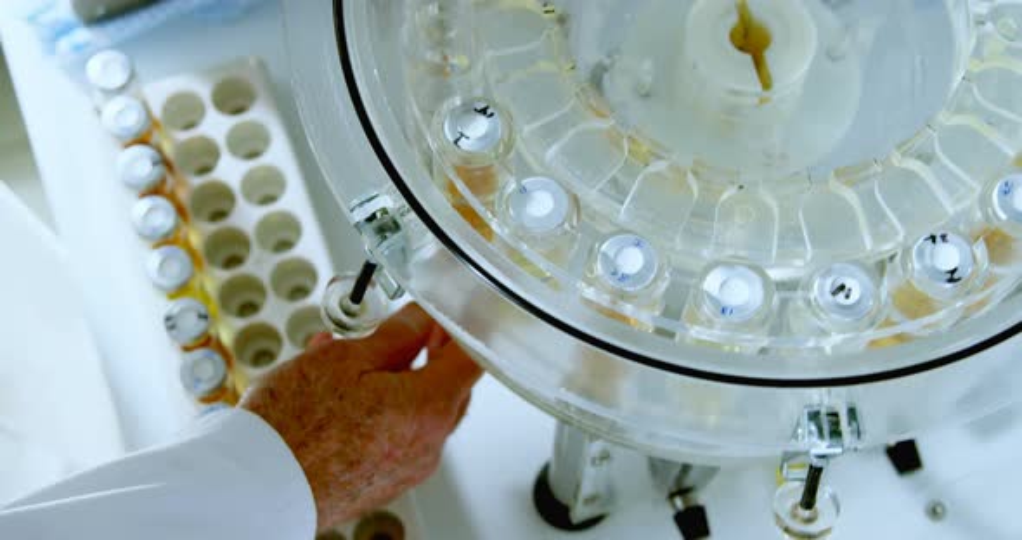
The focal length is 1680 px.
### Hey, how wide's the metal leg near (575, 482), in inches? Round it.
1 inch

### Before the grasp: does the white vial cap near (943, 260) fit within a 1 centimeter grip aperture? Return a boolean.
False

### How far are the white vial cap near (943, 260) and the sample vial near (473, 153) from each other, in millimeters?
159 millimeters

